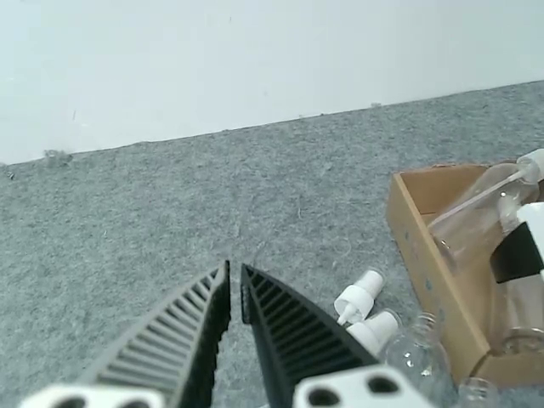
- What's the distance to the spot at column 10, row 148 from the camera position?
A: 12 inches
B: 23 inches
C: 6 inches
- B
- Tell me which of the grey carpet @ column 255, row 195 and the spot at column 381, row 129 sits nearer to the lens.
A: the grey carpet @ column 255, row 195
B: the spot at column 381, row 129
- A
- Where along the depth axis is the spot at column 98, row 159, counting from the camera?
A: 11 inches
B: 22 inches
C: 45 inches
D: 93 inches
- B
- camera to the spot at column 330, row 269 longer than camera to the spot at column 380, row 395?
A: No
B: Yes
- B
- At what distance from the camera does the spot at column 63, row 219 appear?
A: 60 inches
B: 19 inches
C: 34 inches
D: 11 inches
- B
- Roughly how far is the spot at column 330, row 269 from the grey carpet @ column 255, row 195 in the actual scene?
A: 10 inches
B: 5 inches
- B
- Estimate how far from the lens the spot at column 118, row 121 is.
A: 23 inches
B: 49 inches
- A
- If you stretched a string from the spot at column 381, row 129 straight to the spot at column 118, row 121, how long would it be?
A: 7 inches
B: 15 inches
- B
